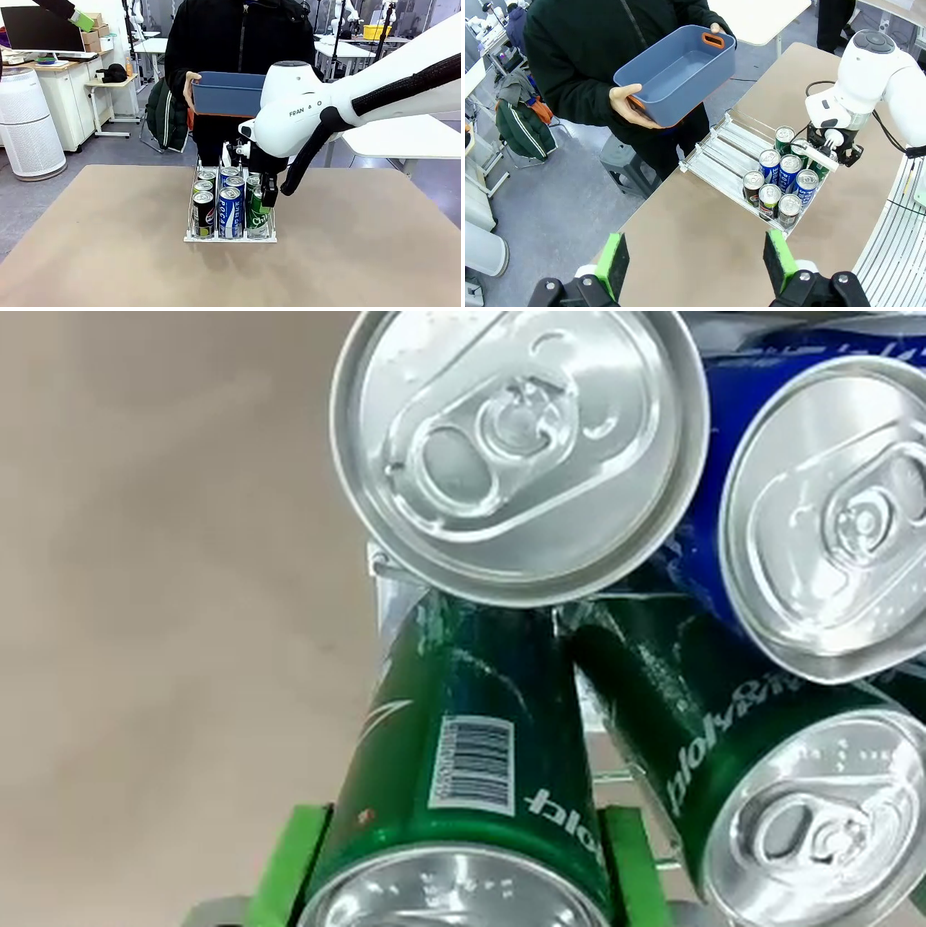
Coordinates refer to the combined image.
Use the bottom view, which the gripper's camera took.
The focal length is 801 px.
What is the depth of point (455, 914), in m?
0.104
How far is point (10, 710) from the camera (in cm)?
26.6
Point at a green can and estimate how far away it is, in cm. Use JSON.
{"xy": [461, 850], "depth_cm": 10.1}
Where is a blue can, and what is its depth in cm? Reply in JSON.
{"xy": [840, 505], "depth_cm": 11.0}
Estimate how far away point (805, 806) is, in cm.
12.6
